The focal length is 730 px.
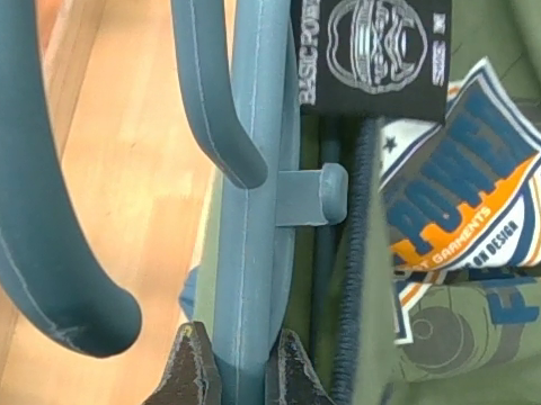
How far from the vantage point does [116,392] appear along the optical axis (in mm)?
622

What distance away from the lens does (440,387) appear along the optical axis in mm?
345

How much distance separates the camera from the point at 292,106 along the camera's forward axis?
0.141 metres

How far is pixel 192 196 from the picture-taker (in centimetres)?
67.4

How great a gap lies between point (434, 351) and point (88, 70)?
1.877 feet

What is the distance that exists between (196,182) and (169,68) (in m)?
0.141

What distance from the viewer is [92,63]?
0.795 m

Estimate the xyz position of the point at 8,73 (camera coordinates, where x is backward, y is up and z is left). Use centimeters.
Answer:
(-6.4, 1.1, 2.3)

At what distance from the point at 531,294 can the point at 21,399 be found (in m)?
0.488

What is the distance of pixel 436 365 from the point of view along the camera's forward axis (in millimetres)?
337

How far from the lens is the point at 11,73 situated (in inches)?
2.51

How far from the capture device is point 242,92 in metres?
0.132

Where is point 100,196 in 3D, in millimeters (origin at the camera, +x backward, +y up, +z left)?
(-716, 5, 167)

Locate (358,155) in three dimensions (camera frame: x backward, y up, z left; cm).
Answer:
(-17.5, 1.1, -2.1)

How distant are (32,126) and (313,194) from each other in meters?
0.077

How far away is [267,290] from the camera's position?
0.408ft
